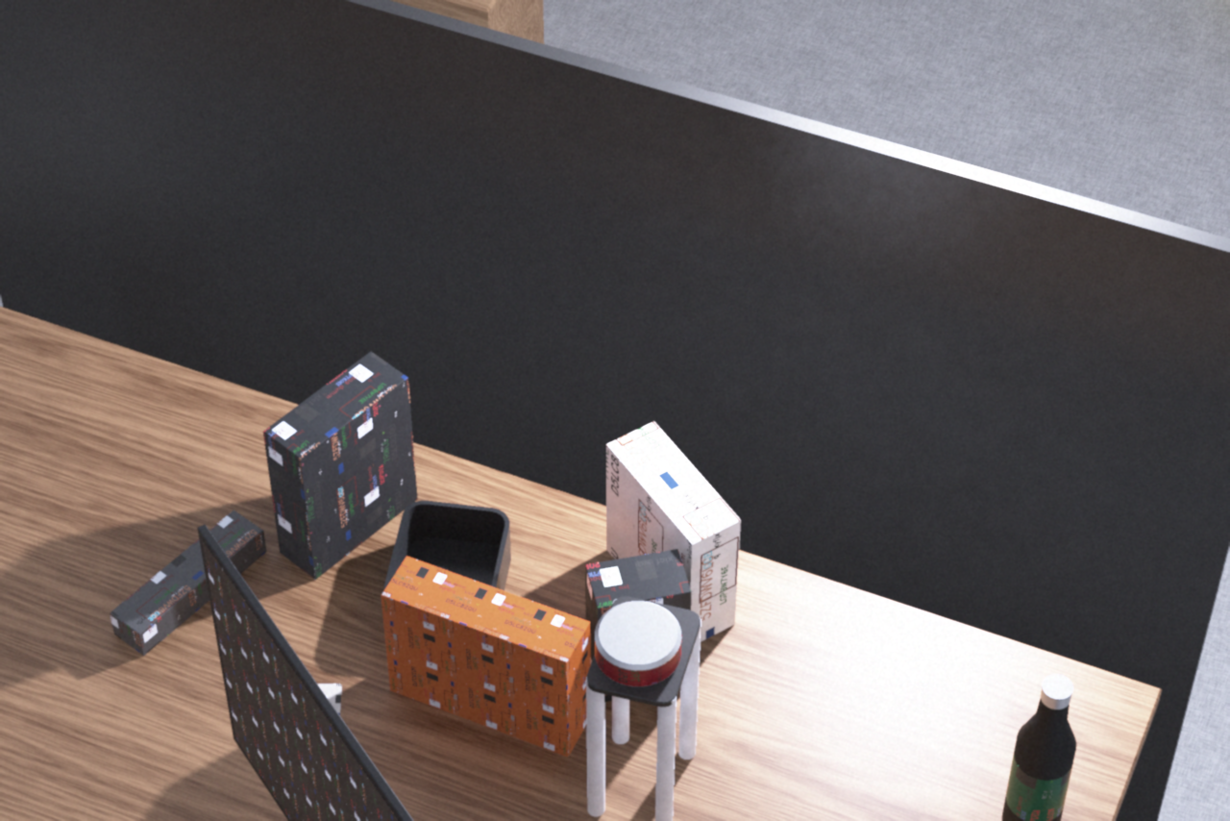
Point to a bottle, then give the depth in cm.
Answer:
(1043,758), 273.6 cm

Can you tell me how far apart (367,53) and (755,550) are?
0.839 m

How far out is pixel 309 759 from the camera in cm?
253.9

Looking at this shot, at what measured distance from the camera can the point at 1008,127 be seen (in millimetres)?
4632

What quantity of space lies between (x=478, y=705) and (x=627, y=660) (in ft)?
0.980

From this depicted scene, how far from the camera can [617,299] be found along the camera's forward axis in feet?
10.973

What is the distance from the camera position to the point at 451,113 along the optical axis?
3.235 metres

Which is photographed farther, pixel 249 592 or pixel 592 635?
pixel 592 635

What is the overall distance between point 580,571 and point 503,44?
600mm

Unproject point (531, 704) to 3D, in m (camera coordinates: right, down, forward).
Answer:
(-0.086, 0.305, 2.871)

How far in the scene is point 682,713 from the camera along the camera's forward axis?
9.370ft

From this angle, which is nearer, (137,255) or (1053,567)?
(1053,567)

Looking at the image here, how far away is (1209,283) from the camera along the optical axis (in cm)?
294.1

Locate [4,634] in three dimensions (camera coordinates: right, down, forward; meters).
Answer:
(-0.668, 0.244, 3.022)

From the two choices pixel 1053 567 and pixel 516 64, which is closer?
pixel 516 64

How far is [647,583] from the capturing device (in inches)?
112.65

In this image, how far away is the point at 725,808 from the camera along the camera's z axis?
9.418 ft

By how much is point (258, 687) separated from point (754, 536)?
1.093 m
